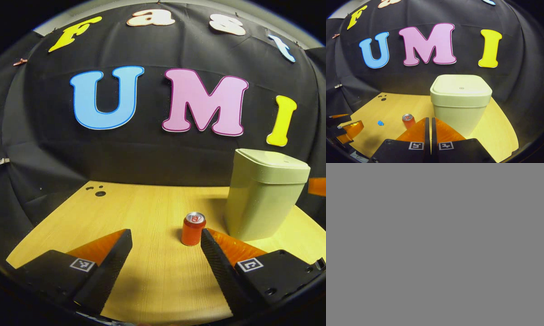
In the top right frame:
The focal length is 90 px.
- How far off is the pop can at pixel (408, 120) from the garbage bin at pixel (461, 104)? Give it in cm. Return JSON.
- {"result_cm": 26}
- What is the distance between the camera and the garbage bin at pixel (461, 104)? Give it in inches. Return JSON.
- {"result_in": 9}
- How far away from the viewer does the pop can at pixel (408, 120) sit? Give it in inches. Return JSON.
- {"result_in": 14}
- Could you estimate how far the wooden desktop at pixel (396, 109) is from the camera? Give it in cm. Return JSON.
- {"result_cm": 58}
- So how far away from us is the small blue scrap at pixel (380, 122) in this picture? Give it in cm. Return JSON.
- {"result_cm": 41}
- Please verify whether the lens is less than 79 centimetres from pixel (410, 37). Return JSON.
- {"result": true}
